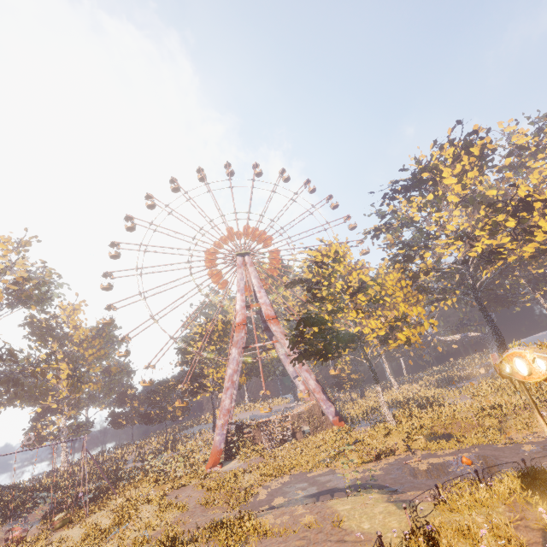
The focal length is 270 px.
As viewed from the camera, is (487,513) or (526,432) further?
(526,432)

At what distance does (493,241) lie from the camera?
1164 inches

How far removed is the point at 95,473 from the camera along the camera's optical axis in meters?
41.0

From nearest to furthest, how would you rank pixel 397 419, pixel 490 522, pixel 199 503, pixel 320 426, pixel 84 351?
1. pixel 490 522
2. pixel 199 503
3. pixel 397 419
4. pixel 320 426
5. pixel 84 351

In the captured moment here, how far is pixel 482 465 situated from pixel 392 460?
617cm

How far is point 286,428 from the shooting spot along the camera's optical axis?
33969 mm

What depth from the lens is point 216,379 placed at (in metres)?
44.3

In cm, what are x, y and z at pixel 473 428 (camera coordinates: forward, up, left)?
(2139, -1213, -1568)

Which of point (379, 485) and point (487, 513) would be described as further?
point (379, 485)

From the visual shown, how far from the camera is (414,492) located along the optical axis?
544 inches

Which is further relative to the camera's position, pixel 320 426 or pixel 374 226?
pixel 374 226

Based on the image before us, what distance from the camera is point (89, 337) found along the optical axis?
56000mm

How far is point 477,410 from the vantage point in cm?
2456

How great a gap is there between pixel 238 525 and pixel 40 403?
51.0 metres

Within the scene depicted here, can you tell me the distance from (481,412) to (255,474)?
66.6 feet

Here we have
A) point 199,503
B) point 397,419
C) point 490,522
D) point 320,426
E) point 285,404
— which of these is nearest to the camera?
point 490,522

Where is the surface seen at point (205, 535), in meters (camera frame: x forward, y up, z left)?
(13.50, -12.93, 3.35)

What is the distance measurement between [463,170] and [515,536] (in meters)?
38.5

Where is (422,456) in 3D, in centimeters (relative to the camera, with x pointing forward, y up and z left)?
(1920, -1287, -1047)

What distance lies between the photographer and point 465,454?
17.7m

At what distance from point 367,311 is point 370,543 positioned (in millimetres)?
23603

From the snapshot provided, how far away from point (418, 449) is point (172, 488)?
67.8 feet

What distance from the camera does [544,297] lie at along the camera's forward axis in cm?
4931
